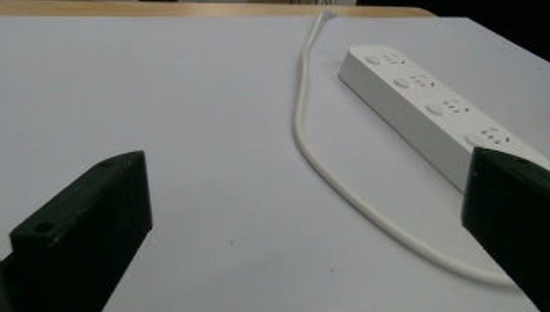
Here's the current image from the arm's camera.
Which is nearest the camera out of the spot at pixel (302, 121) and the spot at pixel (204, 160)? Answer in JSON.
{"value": "spot at pixel (204, 160)"}
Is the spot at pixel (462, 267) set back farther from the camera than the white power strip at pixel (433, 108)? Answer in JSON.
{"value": false}
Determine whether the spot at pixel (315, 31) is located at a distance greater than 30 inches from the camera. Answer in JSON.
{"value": false}
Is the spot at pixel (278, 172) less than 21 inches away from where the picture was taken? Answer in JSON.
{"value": true}
